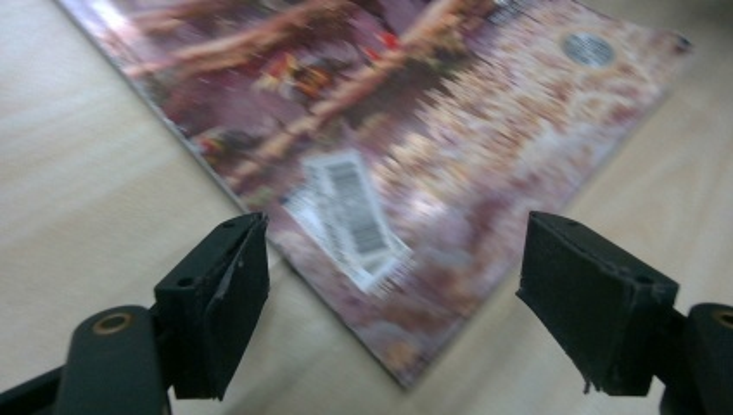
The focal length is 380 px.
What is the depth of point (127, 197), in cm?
11.7
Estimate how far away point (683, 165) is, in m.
0.14
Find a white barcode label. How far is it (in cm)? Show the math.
Pixel: (334, 208)
Opposite edges: (304, 162), (398, 263)
Size in pixels = sqrt((398 - 304)**2 + (263 - 162)**2) = 138 px
Physical size ~ 4.5 cm
Distance from the camera = focal length * physical size / size in pixels = 380 * 4.5 / 138 = 12.4 cm
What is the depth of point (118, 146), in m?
0.12
